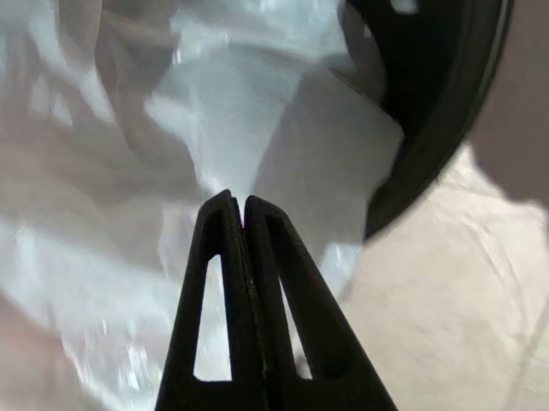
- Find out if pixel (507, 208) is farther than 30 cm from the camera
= Yes.
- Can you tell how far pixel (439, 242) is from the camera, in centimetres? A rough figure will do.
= 51
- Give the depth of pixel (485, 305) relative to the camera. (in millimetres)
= 515
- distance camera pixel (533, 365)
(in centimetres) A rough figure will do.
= 52
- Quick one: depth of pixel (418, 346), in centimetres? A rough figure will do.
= 56
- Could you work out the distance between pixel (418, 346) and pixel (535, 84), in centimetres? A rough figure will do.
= 26
